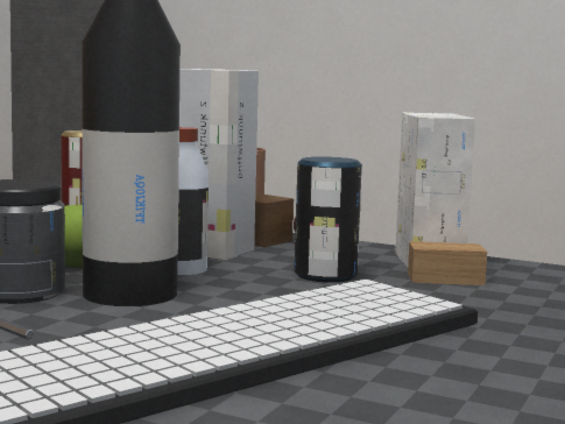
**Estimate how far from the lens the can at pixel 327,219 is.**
About 0.872 m.

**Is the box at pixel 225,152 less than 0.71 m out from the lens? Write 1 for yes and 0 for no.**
0

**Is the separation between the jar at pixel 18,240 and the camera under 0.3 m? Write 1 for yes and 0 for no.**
0

